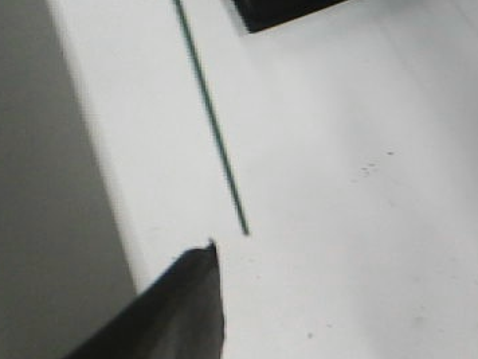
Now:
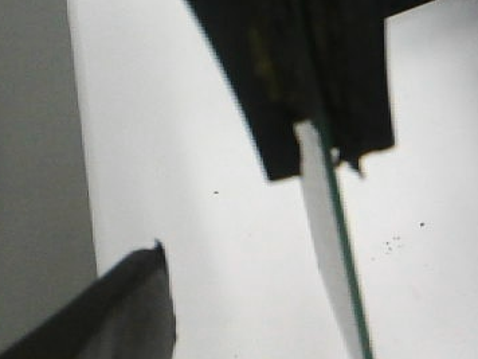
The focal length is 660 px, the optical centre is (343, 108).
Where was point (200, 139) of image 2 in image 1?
[194, 102]
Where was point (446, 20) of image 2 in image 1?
[389, 4]
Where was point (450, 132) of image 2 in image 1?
[402, 84]
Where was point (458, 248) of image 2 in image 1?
[419, 165]
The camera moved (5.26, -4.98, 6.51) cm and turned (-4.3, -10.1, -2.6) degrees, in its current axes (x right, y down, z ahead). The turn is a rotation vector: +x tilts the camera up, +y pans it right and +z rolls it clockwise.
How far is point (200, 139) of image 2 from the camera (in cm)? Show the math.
Match in image 1: (194, 102)
Lens distortion: small
With the camera's turn undone = (194, 102) rotated by (4.3, 10.1, 2.6) degrees = (314, 49)
Parallax in x = 314 - 200 = 114 px
Pixels from centre = 314 - 343 = -29 px
Depth = (focal length * move right - pixels from centre * move ahead) / parallax = (660 * 5.26 - (-29) * 6.51) / 114 = (3471.6 - (-188.79)) / 114 = 3660.39 / 114 = 32.1 cm
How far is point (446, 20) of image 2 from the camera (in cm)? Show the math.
Match in image 1: (389, 4)
Lens distortion: small
With the camera's turn undone = (389, 4) rotated by (4.3, 10.1, 2.6) degrees = (516, -46)
Parallax in x = 516 - 446 = 70 px
Pixels from centre = 516 - 343 = 173 px
Depth = (focal length * move right - pixels from centre * move ahead) / parallax = (660 * 5.26 - 173 * 6.51) / 70 = (3471.6 - 1126.23) / 70 = 2345.37 / 70 = 33.5 cm
